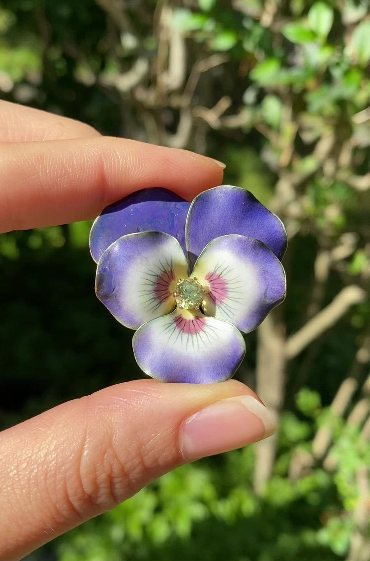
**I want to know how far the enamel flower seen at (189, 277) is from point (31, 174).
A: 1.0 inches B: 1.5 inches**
B

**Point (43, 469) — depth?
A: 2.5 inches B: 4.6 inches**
B

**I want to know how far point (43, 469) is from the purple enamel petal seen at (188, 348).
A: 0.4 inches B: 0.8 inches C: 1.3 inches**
C

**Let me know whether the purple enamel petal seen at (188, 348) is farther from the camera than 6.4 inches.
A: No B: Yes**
A

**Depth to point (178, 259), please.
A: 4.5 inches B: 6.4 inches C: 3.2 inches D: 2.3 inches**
A

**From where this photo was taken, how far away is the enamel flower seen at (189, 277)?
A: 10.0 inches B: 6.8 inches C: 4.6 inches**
C

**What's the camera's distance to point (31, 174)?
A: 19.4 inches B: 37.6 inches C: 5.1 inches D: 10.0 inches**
C

